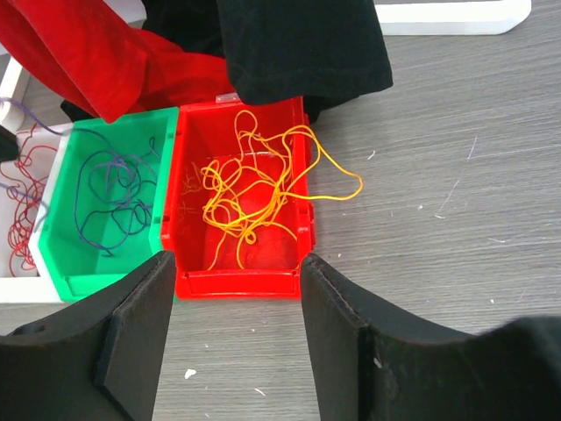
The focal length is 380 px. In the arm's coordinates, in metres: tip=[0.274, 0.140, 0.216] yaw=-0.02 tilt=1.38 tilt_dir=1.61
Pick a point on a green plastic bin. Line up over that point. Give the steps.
Green plastic bin: at (83, 269)
Spot straight below the gripper: (303, 347)
Gap right in the picture ~ -0.212 m
Gap up in the picture ~ 0.080 m
Picture right, in the arm's axes = (cos(yaw), sin(yaw)) = (cos(-0.02), sin(-0.02)) = (1.000, -0.020)
Picture up, in the arm's axes = (-sin(yaw), cos(yaw)) = (0.020, 1.000)
Move = gap right * picture right + gap up * picture up = -0.212 * (1.000, -0.020) + 0.080 * (0.020, 1.000) = (-0.210, 0.084) m
Target = tip + move = (0.274, 0.140) + (-0.210, 0.084) = (0.064, 0.224) m
Length of the move = sqrt((-0.210)**2 + 0.084**2) = 0.226 m
Lined up already (within 0.02 m)? 0.226 >= 0.02, so no
